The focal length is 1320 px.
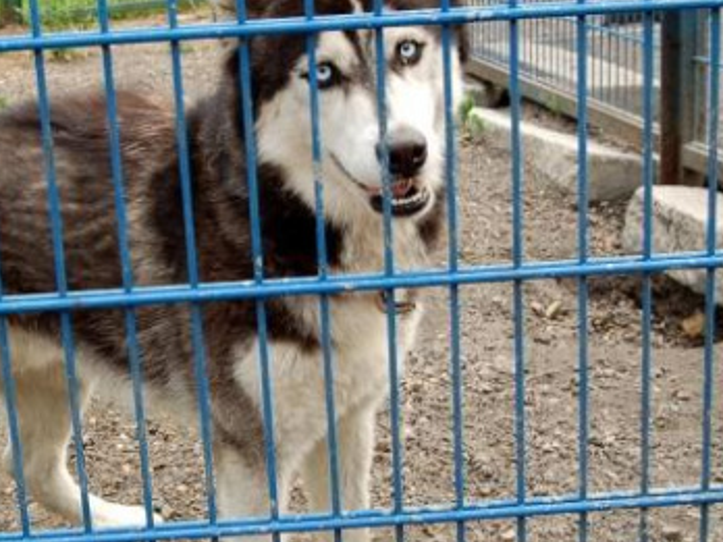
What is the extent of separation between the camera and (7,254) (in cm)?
320

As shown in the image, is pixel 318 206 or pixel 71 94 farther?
pixel 71 94

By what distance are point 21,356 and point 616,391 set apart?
78.7 inches

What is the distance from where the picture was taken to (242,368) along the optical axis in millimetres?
2827

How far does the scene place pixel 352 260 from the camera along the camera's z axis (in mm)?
2940

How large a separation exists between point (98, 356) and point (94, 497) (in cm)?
78

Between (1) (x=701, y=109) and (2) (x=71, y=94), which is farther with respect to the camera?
(1) (x=701, y=109)

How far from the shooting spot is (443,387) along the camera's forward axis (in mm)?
4490

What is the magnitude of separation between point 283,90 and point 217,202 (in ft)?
1.13

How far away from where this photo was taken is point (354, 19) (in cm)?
208

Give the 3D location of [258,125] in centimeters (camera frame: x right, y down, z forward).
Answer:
(-22, -31, 283)

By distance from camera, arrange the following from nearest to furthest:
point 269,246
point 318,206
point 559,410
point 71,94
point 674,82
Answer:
point 318,206 → point 269,246 → point 71,94 → point 559,410 → point 674,82

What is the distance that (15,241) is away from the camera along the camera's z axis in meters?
3.19

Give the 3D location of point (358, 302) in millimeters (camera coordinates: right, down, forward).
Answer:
(-7, 68, 2888)

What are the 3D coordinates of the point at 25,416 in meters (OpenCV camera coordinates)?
(-0.94, 0.41, 3.69)

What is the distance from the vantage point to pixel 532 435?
13.6 feet

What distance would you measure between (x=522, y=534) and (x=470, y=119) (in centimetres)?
481

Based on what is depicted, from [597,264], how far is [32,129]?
1641 mm

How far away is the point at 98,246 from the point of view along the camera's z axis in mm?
3168

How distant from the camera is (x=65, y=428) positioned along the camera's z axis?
3.71 metres

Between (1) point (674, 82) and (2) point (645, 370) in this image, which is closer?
(2) point (645, 370)

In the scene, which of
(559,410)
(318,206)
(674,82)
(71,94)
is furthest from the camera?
(674,82)

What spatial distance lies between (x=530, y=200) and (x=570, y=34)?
5.43ft
